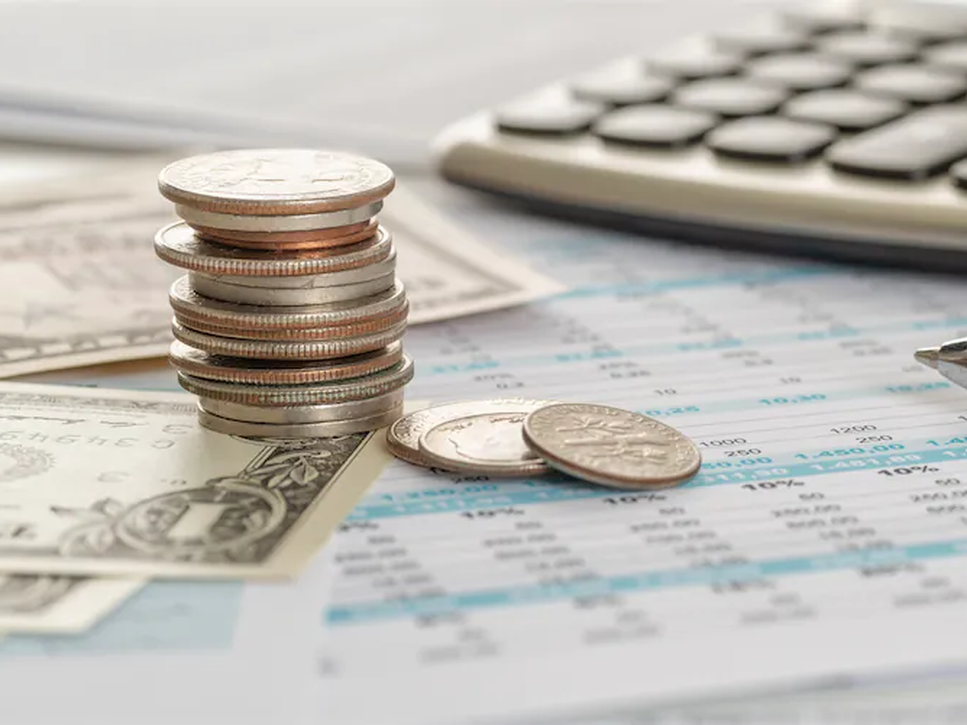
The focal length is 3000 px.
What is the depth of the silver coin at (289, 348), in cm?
30.7
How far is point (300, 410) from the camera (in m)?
0.312
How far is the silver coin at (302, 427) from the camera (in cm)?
31.2
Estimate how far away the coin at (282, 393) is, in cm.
31.0
